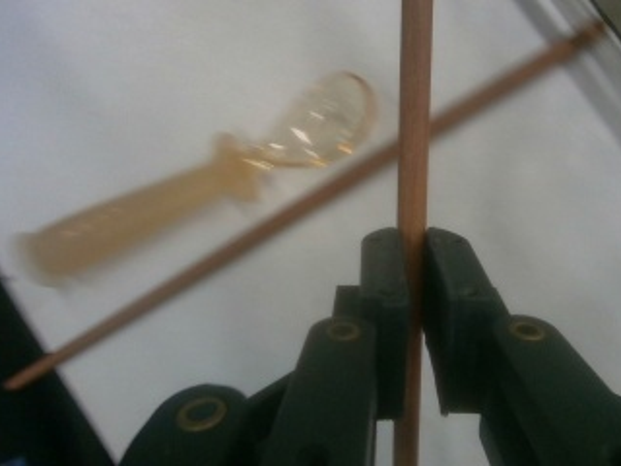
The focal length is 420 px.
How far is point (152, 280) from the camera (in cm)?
15.4
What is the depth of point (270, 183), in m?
0.158
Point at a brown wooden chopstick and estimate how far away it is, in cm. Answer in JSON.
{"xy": [563, 49], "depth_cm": 16.2}
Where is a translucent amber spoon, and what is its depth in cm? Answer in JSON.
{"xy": [325, 125], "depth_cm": 15.9}
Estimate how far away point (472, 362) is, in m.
0.072
